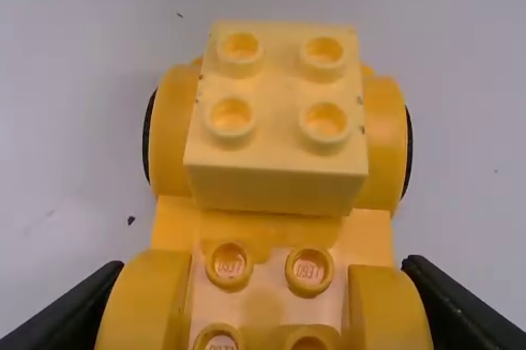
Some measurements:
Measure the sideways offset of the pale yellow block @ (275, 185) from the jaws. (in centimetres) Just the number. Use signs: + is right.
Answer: +0.2
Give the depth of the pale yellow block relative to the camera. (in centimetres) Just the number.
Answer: 7.7
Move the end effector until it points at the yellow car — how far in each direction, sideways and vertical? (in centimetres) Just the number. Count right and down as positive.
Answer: (+2.3, -1.4)
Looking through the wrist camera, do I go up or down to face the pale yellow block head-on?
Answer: up
